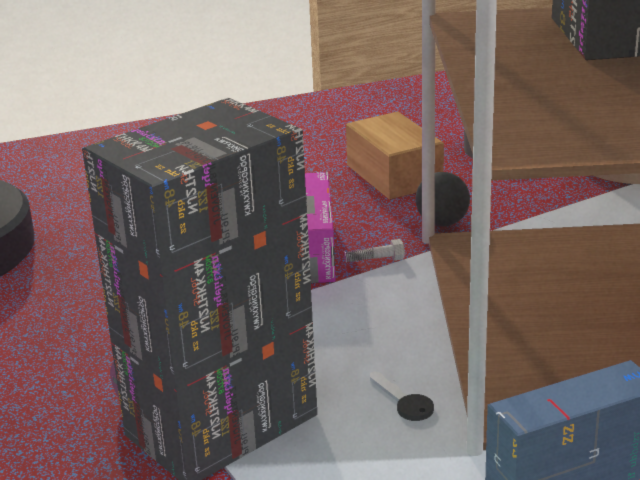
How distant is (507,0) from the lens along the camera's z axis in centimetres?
239.5

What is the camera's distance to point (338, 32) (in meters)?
2.31

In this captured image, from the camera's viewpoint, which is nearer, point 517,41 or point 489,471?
point 489,471

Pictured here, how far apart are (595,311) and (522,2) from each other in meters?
1.75

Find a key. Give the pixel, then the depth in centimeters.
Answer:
(405, 402), 68.6 centimeters

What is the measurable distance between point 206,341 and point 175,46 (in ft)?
10.44

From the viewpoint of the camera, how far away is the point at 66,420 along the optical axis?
2.278 feet

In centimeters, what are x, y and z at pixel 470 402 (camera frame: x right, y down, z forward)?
(7.9, 8.5, 63.2)

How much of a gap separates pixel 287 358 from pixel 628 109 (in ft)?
0.73

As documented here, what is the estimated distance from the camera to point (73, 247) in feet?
2.88

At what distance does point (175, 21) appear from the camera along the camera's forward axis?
12.828 feet

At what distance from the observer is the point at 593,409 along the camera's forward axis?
0.57 meters

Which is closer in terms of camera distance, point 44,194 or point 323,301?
point 323,301

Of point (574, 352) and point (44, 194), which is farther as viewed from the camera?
point (44, 194)

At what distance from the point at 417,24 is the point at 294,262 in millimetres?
1793

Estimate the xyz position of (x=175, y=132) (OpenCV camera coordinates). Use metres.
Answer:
(-0.072, -0.054, 0.600)

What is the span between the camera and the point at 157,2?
4097mm

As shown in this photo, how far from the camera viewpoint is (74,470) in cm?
65.5

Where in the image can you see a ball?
(447, 199)
